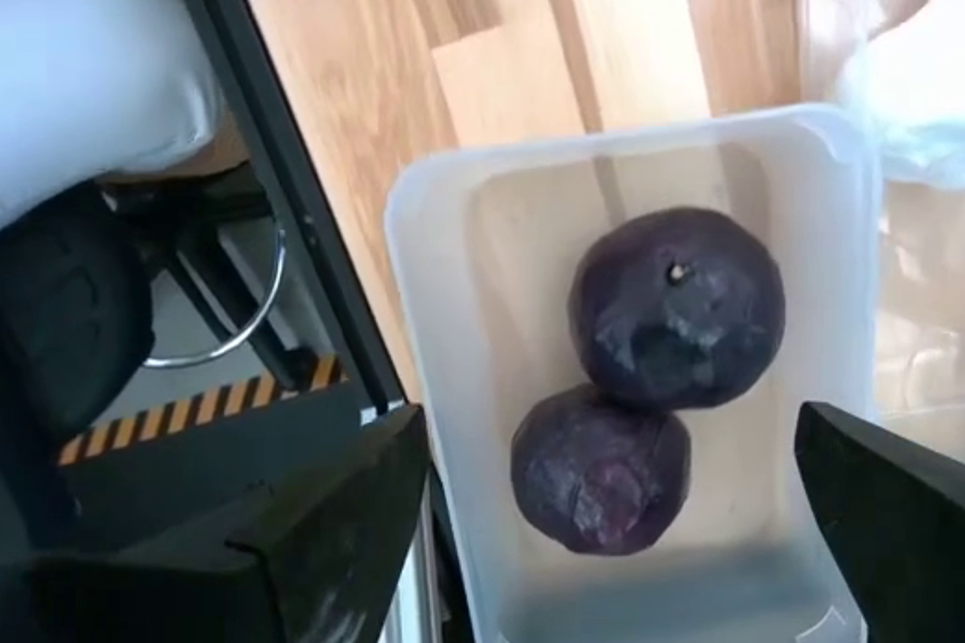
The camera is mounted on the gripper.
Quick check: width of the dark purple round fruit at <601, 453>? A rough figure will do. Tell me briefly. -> 6 cm wide.
